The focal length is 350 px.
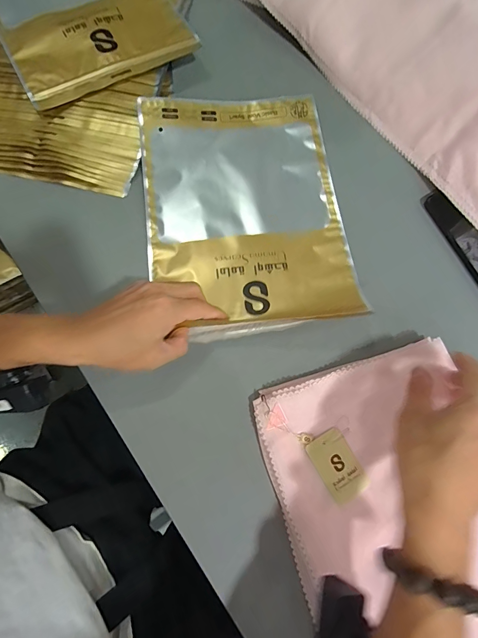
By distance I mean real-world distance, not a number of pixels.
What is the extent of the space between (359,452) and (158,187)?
0.394 metres

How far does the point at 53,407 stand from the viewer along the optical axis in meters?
0.483

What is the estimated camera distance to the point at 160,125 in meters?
0.465

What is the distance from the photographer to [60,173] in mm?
450

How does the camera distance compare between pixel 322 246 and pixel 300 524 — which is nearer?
pixel 300 524

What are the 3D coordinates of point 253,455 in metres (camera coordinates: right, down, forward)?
(0.015, 0.146, 0.370)

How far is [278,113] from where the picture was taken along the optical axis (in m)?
0.488

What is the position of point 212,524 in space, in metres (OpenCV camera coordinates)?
(-0.027, 0.208, 0.350)

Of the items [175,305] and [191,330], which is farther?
[191,330]

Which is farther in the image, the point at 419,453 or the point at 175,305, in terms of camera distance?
the point at 175,305

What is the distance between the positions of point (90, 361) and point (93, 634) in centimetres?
24.6

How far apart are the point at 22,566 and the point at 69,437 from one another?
0.502ft

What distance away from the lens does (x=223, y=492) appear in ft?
1.182

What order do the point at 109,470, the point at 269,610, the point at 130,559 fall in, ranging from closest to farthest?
the point at 269,610 → the point at 130,559 → the point at 109,470

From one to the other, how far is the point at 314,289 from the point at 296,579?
297 millimetres

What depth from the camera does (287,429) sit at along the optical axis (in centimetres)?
35.6

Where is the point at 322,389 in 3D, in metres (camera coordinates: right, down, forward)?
(0.089, 0.075, 0.366)

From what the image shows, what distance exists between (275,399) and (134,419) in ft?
0.501

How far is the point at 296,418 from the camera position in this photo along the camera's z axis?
35.9cm

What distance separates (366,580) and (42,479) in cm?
37.4

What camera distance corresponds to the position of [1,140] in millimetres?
449

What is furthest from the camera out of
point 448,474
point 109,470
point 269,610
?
point 109,470

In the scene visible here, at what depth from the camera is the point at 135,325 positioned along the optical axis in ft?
1.024
